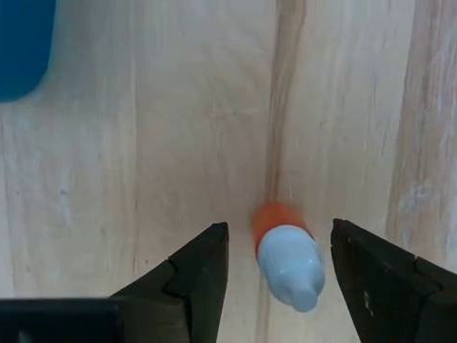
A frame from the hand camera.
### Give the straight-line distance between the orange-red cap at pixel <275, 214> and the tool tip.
0.5cm

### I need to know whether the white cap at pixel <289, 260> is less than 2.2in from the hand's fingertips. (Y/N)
Y

